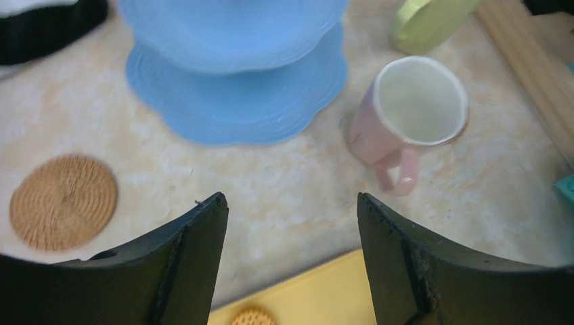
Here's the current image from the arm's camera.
**Moving sideways, through which edge could the cup leave the frame only after the longer trip: left or right?
Options: right | left**
left

**Suppose the image were accidentally flipped top-to-bottom. On which side of centre would the cork coaster at x=64, y=198 then be, right or left?
Options: right | left**
left

**Should someone who says the cup appears left of the gripper in the wrist camera view be corrected?
Options: yes | no**
yes

